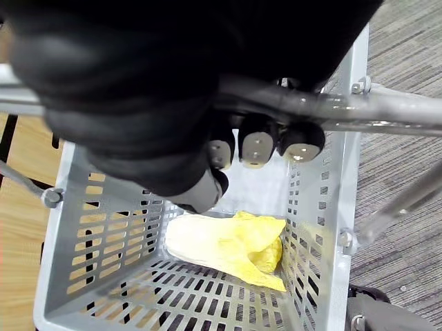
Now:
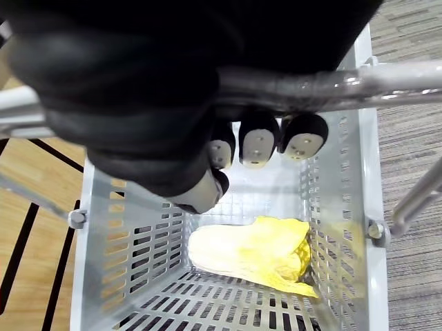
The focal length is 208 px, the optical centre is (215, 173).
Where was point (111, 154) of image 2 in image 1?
on the gripper
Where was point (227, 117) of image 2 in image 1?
on the gripper
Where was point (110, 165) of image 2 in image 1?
on the gripper
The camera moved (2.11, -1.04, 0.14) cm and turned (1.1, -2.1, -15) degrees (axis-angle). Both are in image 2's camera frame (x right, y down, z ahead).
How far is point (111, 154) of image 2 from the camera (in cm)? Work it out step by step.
Same point in image 1: it moves with the camera, so can't triangulate
Depth by eye ≈ 6.3 cm
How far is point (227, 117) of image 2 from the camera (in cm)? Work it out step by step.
Same point in image 1: it moves with the camera, so can't triangulate
Depth by eye ≈ 7.9 cm
